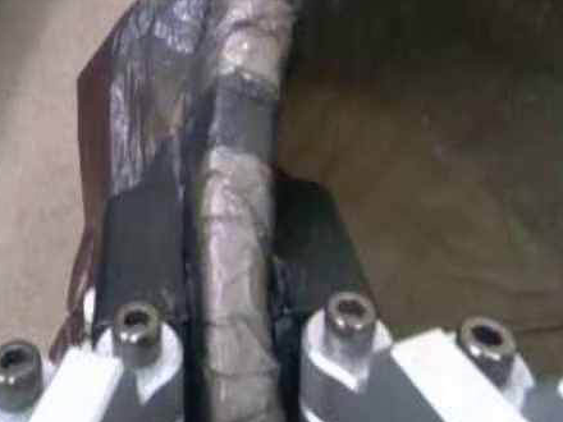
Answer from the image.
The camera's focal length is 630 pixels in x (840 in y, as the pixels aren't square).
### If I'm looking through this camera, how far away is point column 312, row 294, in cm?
11.0 cm

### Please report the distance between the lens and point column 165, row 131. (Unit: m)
0.151 m

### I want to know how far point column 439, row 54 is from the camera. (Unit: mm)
211 mm

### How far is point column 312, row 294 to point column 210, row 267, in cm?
1.8 cm

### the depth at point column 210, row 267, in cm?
10.8 cm

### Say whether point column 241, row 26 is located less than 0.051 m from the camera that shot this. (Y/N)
N

